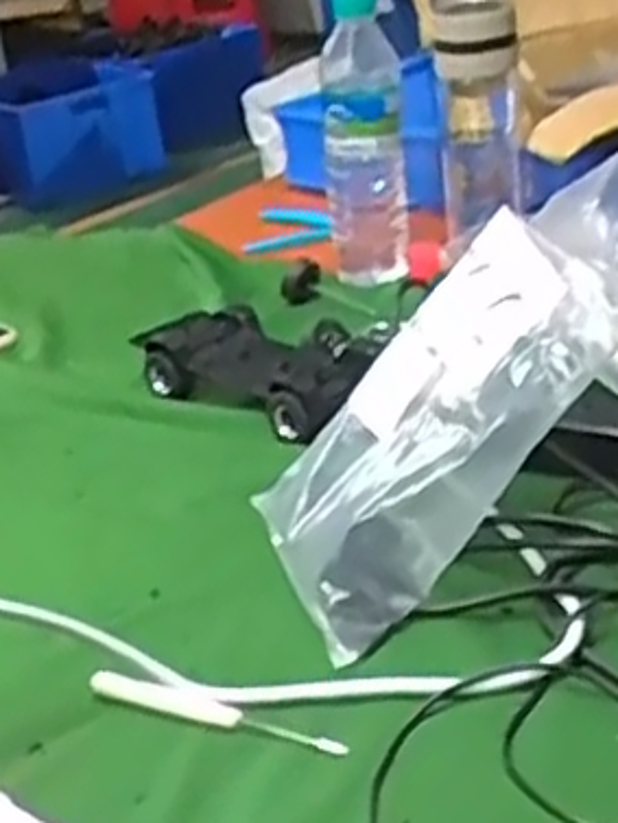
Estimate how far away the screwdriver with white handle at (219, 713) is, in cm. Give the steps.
Edges: (89, 680), (347, 747)
Real span ≈ 12.4 cm
Apparent span = sqrt((347 - 89)^2 + (747 - 680)^2) = 267 px
Focal length ≈ 1330 px
Depth = focal length * real span / apparent span = 1330 * 12.4 / 267 = 61.8 cm
